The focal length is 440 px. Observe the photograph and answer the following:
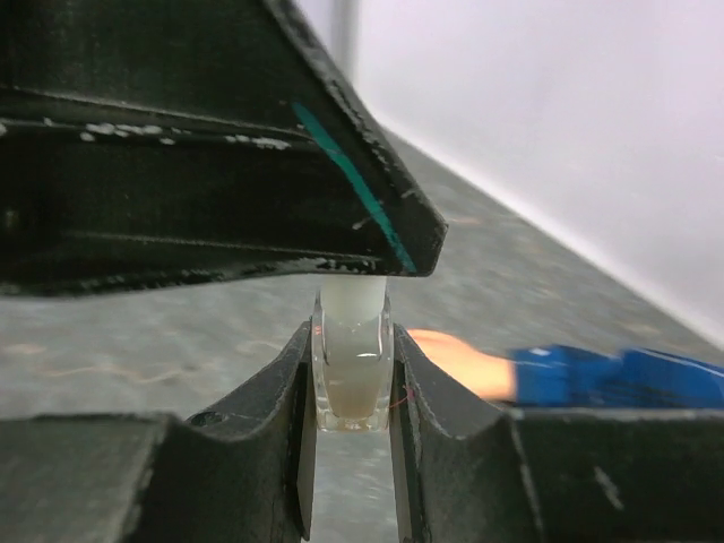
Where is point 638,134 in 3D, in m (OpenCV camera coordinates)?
(0.343, -0.170, 0.540)

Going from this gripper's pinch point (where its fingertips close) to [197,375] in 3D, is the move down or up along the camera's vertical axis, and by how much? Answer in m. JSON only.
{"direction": "down", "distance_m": 0.093}

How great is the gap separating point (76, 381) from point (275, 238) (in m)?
0.502

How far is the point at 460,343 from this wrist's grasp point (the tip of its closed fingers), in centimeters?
37.3

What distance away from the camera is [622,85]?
52.7 cm

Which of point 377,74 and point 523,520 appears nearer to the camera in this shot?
point 523,520

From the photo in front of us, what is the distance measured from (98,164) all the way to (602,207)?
0.674m

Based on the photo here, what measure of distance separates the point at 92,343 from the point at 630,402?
59.3 centimetres

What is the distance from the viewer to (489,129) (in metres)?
0.691

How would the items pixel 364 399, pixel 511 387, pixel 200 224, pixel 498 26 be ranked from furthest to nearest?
pixel 498 26 > pixel 511 387 > pixel 364 399 > pixel 200 224

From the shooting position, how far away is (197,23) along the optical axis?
0.207ft

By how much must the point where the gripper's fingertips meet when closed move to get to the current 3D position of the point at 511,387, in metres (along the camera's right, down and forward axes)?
(0.160, 0.099, 0.310)

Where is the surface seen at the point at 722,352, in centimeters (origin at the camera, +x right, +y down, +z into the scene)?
(46.1, 10.2, 55.7)

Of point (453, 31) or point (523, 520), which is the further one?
point (453, 31)

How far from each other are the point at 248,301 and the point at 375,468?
251 mm

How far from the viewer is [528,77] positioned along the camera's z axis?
0.606 metres

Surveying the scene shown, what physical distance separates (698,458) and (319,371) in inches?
3.73

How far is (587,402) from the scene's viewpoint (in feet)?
1.489

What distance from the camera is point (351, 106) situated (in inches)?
2.92

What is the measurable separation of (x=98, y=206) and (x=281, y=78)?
1.39 inches

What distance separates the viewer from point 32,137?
0.062 metres

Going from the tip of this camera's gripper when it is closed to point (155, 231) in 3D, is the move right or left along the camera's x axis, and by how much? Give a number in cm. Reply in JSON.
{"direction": "left", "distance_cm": 3.3}

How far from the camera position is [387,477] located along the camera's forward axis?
17.04 inches

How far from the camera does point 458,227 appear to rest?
66.7 cm

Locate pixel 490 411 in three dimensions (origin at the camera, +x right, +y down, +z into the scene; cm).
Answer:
(2.5, 2.7, 8.4)

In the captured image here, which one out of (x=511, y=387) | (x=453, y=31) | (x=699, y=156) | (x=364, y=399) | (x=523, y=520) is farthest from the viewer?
(x=453, y=31)
